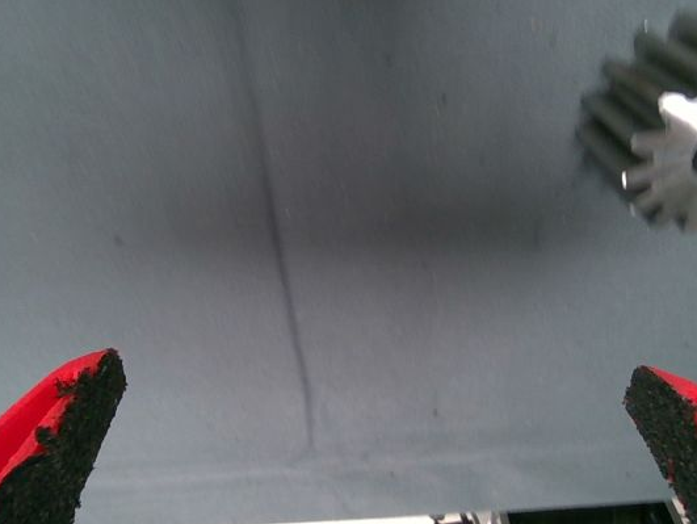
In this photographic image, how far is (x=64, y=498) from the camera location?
73mm

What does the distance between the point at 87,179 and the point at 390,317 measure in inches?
3.73

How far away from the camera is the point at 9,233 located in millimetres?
134

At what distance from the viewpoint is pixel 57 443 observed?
2.78 inches

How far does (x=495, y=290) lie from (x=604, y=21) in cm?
7.7

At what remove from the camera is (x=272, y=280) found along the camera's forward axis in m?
0.149

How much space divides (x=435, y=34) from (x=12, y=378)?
0.173 meters

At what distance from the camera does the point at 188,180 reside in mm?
127

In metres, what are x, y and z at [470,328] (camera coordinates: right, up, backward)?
(0.039, -0.022, -0.167)

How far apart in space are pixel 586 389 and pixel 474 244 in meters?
0.086

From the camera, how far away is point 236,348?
0.167 m

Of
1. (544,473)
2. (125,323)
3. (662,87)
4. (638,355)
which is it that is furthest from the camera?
(544,473)

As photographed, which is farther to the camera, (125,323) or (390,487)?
(390,487)

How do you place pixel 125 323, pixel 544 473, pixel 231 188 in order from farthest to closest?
1. pixel 544 473
2. pixel 125 323
3. pixel 231 188

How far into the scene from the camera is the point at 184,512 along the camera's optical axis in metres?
0.234

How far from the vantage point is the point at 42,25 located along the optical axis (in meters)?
0.102

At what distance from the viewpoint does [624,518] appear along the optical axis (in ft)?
1.706

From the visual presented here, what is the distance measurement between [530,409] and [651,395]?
0.367 ft

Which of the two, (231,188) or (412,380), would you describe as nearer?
(231,188)

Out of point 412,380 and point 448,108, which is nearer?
point 448,108

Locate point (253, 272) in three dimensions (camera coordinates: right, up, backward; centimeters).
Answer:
(-2.7, -0.3, -14.7)

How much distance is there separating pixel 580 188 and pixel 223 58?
0.095 metres

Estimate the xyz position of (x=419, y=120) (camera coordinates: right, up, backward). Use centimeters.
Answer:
(1.7, 3.4, -12.1)
